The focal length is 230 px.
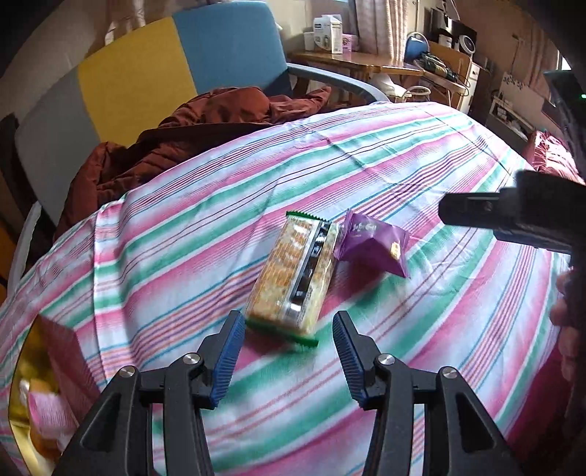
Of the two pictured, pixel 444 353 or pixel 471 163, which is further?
pixel 471 163

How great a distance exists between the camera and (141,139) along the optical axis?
34.1 centimetres

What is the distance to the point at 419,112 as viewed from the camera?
37.7 centimetres

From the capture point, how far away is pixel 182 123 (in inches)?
13.66

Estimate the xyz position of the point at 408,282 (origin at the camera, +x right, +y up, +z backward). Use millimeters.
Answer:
(104, -23, -174)

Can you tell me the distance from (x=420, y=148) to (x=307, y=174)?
0.669 ft

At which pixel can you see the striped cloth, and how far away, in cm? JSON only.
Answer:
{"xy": [421, 175], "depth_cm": 24.6}

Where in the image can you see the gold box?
(26, 351)

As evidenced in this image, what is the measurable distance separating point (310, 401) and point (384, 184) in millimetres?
236

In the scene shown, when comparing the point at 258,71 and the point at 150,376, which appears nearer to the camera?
the point at 150,376

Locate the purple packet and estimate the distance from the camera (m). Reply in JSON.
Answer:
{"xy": [370, 238], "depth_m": 0.164}

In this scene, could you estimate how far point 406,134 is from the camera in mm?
309

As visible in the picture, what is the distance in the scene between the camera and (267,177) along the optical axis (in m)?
0.253

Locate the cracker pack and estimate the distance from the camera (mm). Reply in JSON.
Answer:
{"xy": [293, 275], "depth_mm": 163}

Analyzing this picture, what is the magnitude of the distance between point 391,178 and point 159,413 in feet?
1.117

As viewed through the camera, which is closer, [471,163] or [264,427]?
[264,427]

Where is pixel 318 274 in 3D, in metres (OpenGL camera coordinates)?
(0.022, -0.013, -0.162)

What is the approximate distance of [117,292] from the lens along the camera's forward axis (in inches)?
7.56

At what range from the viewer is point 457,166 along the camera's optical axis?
0.263 meters

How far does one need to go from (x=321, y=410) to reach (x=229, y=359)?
8.5cm

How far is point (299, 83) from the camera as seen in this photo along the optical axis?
3.160 ft
